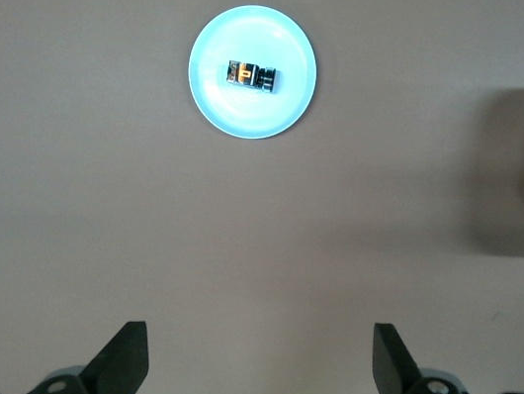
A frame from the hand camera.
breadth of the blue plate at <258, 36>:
18.4 centimetres
